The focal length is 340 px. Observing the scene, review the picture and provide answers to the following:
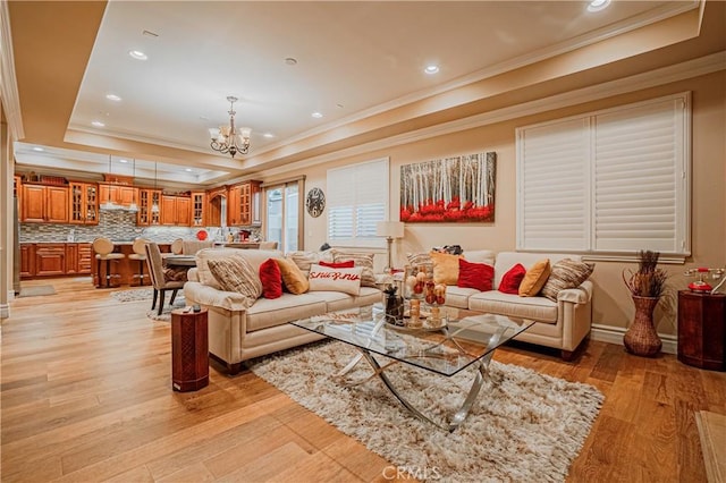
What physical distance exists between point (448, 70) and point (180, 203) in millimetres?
9293

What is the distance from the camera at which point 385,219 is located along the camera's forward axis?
566cm

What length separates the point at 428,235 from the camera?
507 centimetres

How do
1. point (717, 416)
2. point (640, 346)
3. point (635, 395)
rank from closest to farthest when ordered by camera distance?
point (717, 416) → point (635, 395) → point (640, 346)

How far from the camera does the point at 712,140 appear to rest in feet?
10.1

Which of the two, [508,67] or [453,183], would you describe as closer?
[508,67]

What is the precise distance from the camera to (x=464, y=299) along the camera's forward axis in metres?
3.58

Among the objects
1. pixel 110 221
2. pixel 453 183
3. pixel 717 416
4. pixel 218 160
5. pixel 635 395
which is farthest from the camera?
pixel 110 221

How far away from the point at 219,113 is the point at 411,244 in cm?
364

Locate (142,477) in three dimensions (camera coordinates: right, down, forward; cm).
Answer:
(-100, 108, 154)

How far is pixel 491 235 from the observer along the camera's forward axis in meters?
4.45

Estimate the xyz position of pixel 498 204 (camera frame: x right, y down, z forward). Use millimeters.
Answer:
(1760, -479, 4391)

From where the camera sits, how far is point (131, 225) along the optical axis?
32.0 feet

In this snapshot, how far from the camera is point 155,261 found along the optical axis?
4508mm

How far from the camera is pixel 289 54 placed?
11.7ft

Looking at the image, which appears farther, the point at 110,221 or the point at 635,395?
the point at 110,221

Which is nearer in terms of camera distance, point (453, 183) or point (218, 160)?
point (453, 183)

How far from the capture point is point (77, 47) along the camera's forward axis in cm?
289

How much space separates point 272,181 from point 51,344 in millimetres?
5321

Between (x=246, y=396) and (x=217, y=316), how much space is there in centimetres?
75

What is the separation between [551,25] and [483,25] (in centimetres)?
60

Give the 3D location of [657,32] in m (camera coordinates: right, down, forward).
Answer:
(2.49, -1.77, 2.86)

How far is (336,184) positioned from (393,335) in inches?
183
